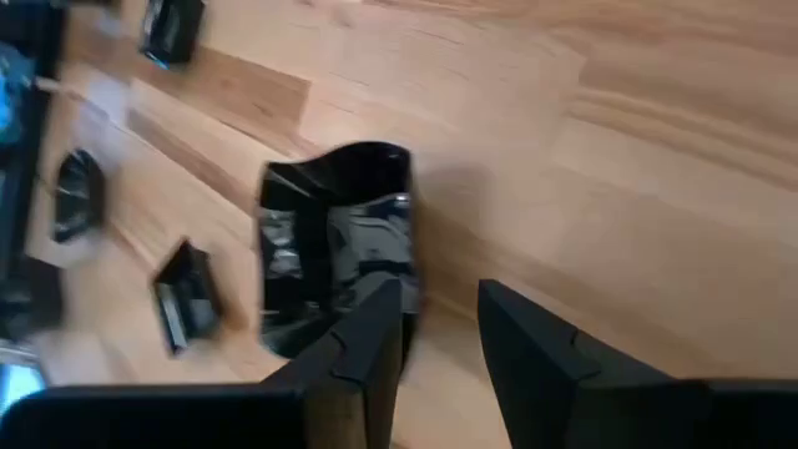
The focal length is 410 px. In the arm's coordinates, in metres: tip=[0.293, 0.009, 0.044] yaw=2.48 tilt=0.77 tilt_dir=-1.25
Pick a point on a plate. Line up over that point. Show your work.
Plate: at (333, 237)
Going straight down, the gripper lands at: (523, 278)
Error right in the picture ≈ -0.081 m
Error up in the picture ≈ 0.015 m
Picture right, in the arm's axes = (cos(yaw), sin(yaw)) = (cos(2.48), sin(2.48)) = (-0.789, 0.614)
Picture up, in the arm's axes = (-sin(yaw), cos(yaw)) = (-0.614, -0.789)
Move = error right × picture right + error up × picture up = -0.081 × (-0.789, 0.614) + 0.015 × (-0.614, -0.789) = (0.055, -0.062) m
Target = tip + move = (0.293, 0.009) + (0.055, -0.062) = (0.348, -0.053) m
Distance to move = √(0.055² + (-0.062)²) = 0.083 m
Lined up already (within 0.02 m)? 0.083 ≥ 0.02, so no
